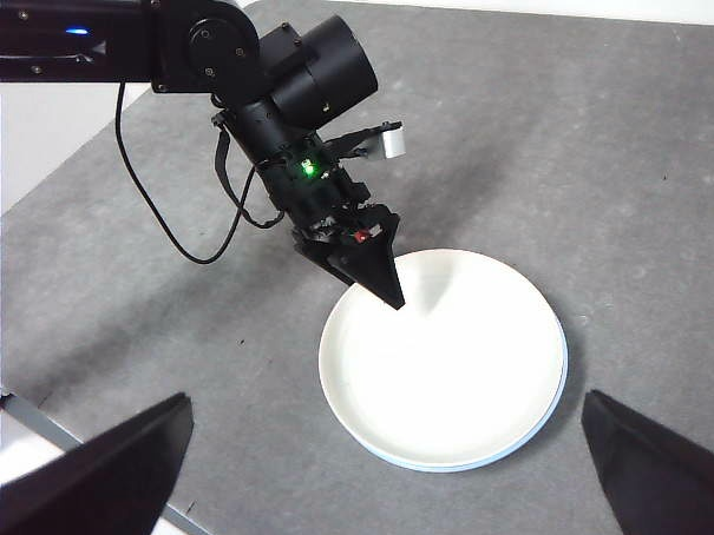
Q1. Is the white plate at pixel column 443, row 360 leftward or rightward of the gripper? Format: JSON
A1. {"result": "right"}

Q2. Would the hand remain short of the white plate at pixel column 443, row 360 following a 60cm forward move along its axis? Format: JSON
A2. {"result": false}

